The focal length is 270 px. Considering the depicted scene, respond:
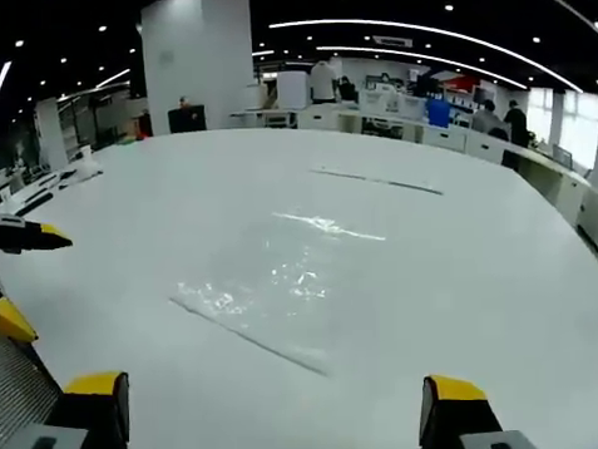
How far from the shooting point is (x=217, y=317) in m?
0.217

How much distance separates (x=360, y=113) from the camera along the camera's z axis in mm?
2225

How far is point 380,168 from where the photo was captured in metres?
0.625

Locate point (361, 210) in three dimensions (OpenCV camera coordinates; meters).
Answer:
(0.099, -0.024, 0.412)

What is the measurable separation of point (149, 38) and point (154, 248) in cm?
311.2

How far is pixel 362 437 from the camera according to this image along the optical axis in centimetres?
12.6

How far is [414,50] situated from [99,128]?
676.3 centimetres

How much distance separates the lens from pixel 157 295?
0.777 ft

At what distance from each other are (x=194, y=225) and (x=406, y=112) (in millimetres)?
2465

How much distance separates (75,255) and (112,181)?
16.34 inches

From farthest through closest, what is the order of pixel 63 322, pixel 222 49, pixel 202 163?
pixel 222 49 → pixel 202 163 → pixel 63 322

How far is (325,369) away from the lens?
175mm

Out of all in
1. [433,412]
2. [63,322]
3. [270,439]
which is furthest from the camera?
[63,322]

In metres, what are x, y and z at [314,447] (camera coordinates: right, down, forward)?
(0.013, 0.136, 0.121)

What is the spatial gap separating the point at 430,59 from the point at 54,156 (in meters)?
7.864

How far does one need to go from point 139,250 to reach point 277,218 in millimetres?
200

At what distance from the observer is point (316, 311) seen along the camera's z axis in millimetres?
228

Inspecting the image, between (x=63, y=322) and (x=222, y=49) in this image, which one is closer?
(x=63, y=322)

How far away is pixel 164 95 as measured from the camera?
2.348 metres

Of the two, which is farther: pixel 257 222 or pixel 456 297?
pixel 257 222

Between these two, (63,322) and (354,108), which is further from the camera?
(354,108)

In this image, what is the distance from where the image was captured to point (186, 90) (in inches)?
92.65

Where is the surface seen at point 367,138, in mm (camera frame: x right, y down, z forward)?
(277, -343, 994)
